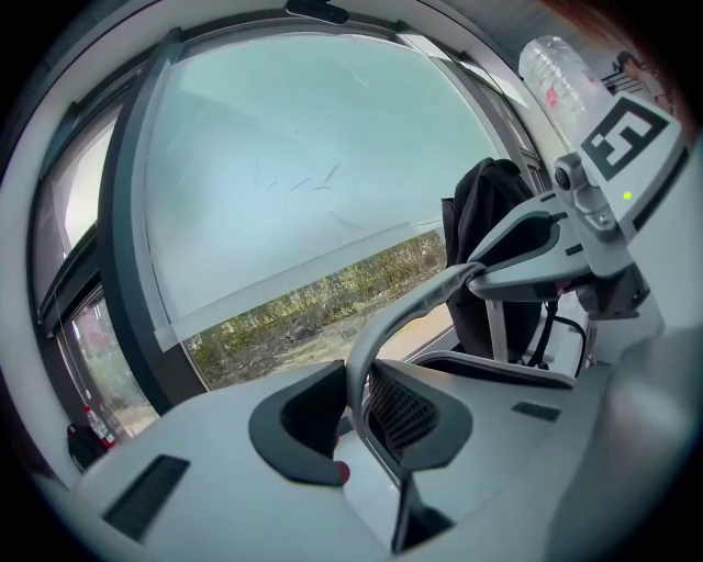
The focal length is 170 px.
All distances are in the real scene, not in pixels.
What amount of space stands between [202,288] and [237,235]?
0.475 feet

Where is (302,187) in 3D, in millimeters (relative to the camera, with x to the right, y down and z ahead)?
(-122, -218, 356)

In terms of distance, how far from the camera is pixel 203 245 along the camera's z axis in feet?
0.974

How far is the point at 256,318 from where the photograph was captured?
35.0cm

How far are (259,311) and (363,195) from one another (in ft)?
1.228

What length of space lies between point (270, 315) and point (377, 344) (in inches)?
13.40

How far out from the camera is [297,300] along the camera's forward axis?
1.216 feet

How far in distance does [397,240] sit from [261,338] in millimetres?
417

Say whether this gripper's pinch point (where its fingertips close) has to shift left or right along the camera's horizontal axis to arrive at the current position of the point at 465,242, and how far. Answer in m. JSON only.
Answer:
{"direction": "right", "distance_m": 0.202}

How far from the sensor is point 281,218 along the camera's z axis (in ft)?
1.132

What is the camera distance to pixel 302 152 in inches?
13.96

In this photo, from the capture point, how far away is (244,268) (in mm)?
324

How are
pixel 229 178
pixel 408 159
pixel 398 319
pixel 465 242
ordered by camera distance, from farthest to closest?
pixel 408 159, pixel 229 178, pixel 465 242, pixel 398 319

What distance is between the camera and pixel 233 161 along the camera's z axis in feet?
1.011

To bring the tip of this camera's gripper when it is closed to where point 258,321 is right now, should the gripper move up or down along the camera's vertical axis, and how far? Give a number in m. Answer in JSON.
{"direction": "down", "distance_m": 0.046}

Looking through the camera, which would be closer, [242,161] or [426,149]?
[242,161]

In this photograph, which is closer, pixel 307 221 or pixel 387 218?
pixel 307 221

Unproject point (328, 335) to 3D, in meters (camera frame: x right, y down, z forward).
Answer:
(-0.063, 0.142, 0.400)

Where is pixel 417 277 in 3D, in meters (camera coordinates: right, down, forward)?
(0.186, -0.005, 0.466)

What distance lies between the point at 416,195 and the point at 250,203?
444 mm

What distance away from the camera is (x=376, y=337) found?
0.094m

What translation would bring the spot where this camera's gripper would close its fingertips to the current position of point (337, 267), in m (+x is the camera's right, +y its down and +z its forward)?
(-0.046, -0.080, 0.272)

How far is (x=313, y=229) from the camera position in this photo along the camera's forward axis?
364mm

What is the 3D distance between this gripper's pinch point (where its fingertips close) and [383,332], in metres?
0.028

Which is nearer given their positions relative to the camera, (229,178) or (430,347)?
(229,178)

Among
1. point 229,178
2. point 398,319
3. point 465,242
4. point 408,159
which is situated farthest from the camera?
point 408,159
